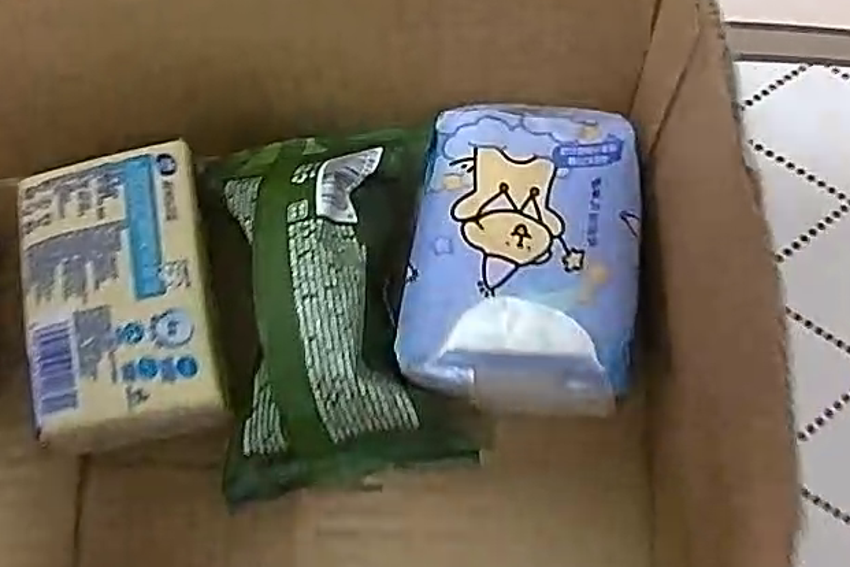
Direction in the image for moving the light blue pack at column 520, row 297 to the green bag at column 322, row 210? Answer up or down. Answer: up
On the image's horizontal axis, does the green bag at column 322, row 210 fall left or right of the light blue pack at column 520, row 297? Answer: left
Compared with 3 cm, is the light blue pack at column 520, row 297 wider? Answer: Yes
